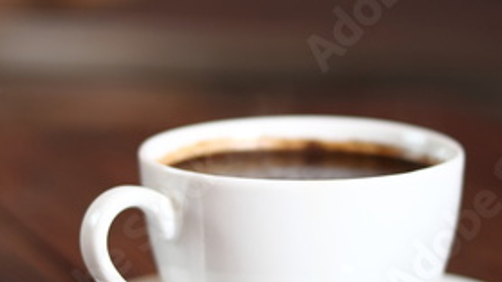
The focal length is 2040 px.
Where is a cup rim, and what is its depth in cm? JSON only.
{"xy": [293, 129], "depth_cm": 62.1}
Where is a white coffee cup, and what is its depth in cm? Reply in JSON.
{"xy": [288, 253], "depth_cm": 54.0}
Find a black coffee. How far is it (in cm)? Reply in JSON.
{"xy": [302, 161], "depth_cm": 60.8}
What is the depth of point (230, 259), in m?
0.546
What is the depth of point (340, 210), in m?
0.537
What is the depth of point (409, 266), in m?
0.555
